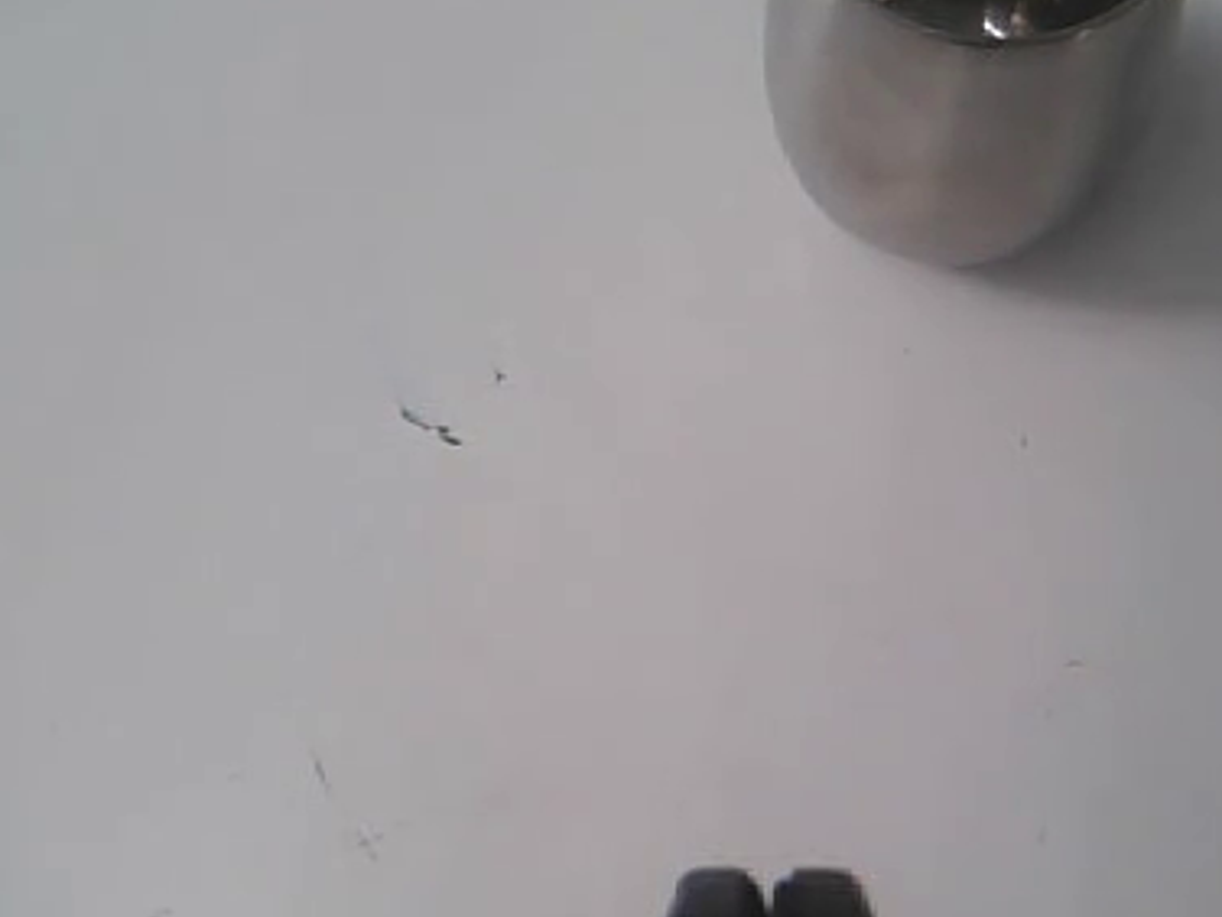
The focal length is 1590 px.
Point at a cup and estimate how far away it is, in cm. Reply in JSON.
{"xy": [976, 8], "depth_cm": 32.5}
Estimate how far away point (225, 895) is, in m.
0.279
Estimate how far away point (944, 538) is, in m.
0.308
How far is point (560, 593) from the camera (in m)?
0.302
